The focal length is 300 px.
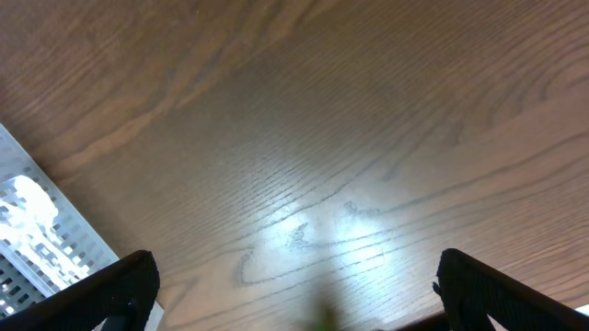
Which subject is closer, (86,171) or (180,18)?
(180,18)

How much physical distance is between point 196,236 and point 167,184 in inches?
2.84

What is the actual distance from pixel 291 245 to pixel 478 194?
0.21m

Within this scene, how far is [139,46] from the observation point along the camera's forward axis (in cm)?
28.8

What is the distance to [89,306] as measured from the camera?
66mm

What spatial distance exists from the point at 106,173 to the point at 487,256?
444 mm

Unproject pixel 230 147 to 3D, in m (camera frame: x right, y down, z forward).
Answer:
(-0.065, -0.018, 0.316)

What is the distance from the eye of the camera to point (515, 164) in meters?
0.30

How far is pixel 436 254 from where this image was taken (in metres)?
0.34

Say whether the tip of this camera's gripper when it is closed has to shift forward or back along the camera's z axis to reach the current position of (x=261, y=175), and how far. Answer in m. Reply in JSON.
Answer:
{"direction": "forward", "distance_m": 0.229}

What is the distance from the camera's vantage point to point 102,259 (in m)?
0.36

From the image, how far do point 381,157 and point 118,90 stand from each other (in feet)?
0.92

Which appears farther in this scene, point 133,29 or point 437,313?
point 437,313

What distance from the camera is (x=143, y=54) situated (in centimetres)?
29.0

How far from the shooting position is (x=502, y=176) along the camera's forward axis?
0.31 m

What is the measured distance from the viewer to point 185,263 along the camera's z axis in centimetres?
36.9

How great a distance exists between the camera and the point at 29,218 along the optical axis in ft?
1.03

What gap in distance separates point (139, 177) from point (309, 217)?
0.20 metres

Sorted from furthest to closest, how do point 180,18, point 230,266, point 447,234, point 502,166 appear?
point 230,266
point 447,234
point 502,166
point 180,18

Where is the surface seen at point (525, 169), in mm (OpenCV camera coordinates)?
(240, 5, 303)

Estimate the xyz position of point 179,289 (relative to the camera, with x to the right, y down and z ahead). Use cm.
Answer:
(-14.4, 16.1, 38.3)

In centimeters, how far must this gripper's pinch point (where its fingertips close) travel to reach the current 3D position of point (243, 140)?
23.1

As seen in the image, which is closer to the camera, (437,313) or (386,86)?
(386,86)

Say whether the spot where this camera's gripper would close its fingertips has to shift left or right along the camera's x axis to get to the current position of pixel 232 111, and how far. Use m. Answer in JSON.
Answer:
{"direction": "left", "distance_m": 0.060}

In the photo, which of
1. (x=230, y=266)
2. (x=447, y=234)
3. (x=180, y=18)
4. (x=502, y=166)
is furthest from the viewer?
(x=230, y=266)

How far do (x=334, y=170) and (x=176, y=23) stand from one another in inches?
8.30

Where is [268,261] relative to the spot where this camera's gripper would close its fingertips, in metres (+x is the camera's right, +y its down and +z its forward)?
(-0.028, 0.083, 0.265)
